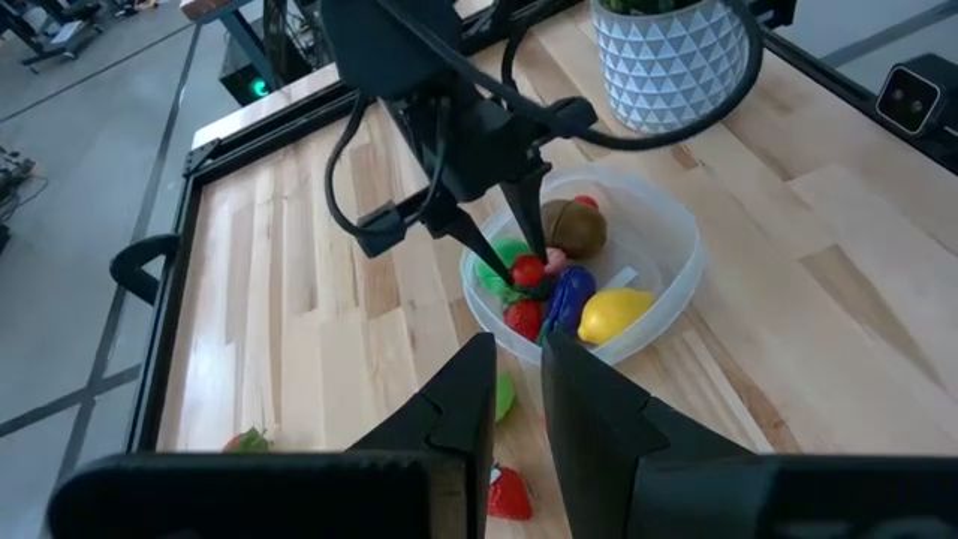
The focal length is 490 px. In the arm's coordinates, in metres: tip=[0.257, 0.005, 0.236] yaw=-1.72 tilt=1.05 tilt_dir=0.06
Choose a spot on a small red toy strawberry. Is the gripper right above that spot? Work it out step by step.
Small red toy strawberry: at (511, 506)
Going straight down, the gripper lands: below the image
Offset right in the image ≈ -0.074 m
Offset up in the image ≈ 0.021 m
Image right, in the arm's axes = (cos(yaw), sin(yaw)) = (cos(-1.72), sin(-1.72)) = (-0.149, -0.989)
Image up, in the arm's axes = (-sin(yaw), cos(yaw)) = (0.989, -0.149)
Move = offset right × image right + offset up × image up = -0.074 × (-0.149, -0.989) + 0.021 × (0.989, -0.149) = (0.032, 0.070) m
Goal = tip + move = (0.257, 0.005) + (0.032, 0.070) = (0.289, 0.075) m
Length of the move = √(0.032² + 0.070²) = 0.077 m
Lined up (within 0.02 m)? 0.077 ≥ 0.02, so no
